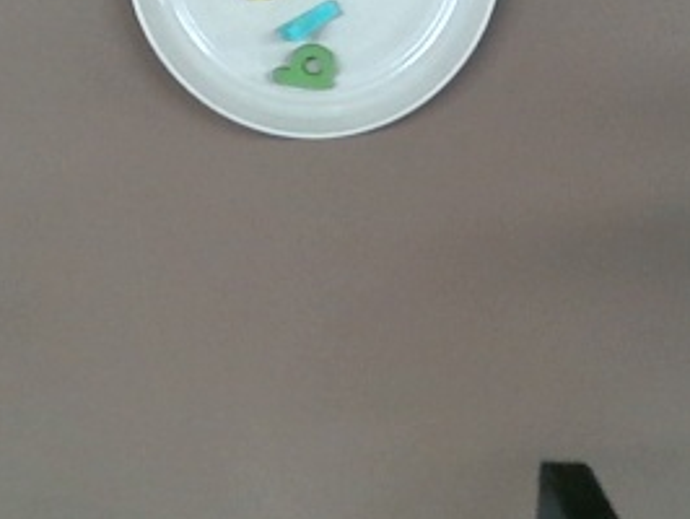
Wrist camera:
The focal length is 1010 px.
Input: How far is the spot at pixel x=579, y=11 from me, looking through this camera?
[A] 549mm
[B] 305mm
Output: A
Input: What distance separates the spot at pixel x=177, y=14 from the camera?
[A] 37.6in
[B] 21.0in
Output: B
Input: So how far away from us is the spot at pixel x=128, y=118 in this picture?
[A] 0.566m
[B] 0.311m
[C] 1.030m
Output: A
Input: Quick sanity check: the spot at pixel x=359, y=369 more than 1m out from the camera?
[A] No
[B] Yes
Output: A
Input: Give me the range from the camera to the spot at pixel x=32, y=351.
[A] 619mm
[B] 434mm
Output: A
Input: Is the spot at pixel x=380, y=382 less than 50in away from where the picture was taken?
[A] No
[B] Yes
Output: B
